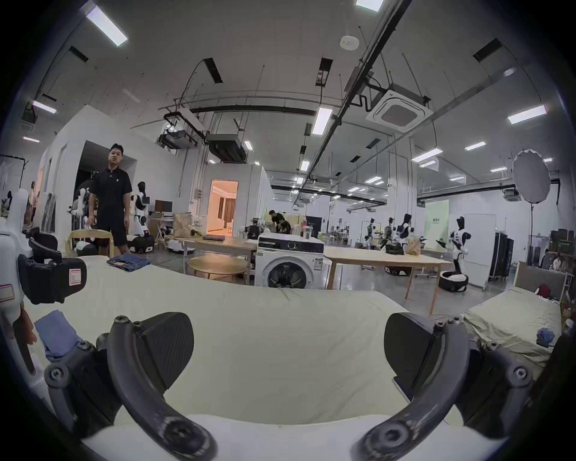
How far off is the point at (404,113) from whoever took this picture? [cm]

The point at (404,113) is at a depth of 218 cm.

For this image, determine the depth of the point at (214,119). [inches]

The camera sees the point at (214,119) at a depth of 209 in.

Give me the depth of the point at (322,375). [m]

The depth of the point at (322,375) is 0.36 m.

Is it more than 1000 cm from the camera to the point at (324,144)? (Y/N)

N

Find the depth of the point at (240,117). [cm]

The point at (240,117) appears at a camera distance of 588 cm.

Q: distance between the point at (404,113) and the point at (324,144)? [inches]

The point at (404,113) and the point at (324,144) sit about 122 in from each other.

